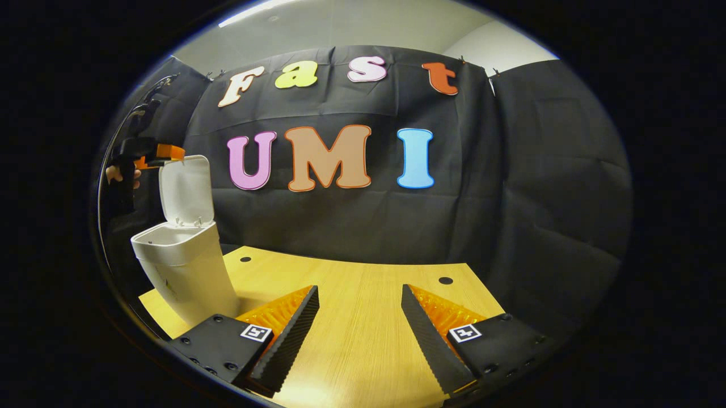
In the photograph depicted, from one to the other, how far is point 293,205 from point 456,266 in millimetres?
736

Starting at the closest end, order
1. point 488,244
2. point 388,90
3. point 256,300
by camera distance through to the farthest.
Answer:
point 256,300 → point 388,90 → point 488,244

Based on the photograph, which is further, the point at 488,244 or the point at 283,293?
the point at 488,244

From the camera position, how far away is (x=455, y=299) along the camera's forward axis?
448mm

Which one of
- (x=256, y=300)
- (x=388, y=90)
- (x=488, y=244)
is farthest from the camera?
(x=488, y=244)

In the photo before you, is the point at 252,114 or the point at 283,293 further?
the point at 252,114

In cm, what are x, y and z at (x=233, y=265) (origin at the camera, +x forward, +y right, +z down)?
(61.8, -50.7, 20.1)

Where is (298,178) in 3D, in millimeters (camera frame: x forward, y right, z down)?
(732, -246, -204)

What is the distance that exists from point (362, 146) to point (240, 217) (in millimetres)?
677

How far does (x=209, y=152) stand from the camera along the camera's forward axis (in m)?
0.680

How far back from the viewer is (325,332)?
345 millimetres

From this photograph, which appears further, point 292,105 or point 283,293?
point 292,105

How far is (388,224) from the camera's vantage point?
75.1cm

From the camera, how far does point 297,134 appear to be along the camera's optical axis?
0.691 m

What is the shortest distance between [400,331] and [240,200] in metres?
0.876

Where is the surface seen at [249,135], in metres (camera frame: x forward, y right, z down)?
(0.697, -0.522, -0.473)

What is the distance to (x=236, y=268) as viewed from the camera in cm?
60.1

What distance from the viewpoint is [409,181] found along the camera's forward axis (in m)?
0.709

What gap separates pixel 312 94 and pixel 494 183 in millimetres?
959

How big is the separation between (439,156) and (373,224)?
16.76 inches

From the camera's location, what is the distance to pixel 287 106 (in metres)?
0.670

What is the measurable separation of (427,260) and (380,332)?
0.502 meters

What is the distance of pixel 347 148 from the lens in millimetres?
694
